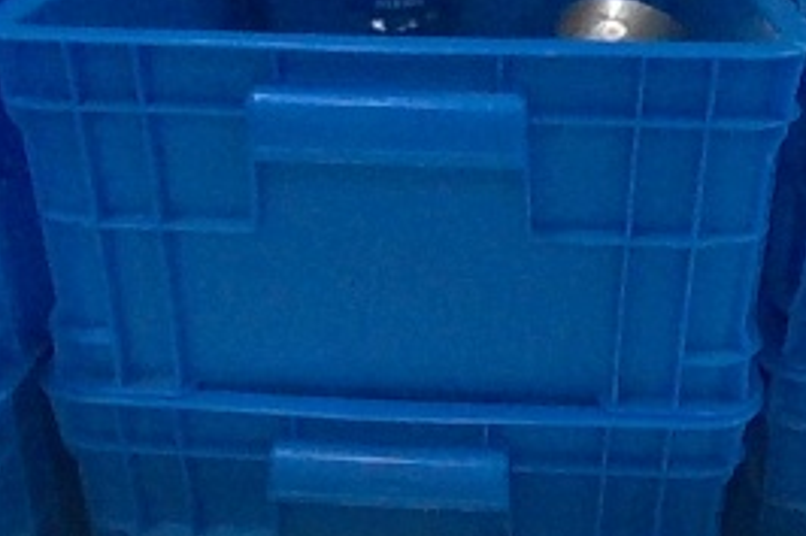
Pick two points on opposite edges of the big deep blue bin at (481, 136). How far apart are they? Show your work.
Actual size ≈ 28.8 cm
Opposite edges: (16, 120), (776, 147)
Apparent size = sqrt((776 - 16)^2 + (147 - 120)^2) = 760 px
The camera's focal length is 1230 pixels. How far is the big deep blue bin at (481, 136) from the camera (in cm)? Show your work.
Distance = focal length * actual size / apparent size = 1230 * 28.8 / 760 = 46.6 cm
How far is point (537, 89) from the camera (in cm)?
44.4
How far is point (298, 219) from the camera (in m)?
0.482
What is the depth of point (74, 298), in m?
0.508
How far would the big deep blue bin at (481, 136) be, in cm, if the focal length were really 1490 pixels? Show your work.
Distance = focal length * actual size / apparent size = 1490 * 28.8 / 760 = 56.5 cm
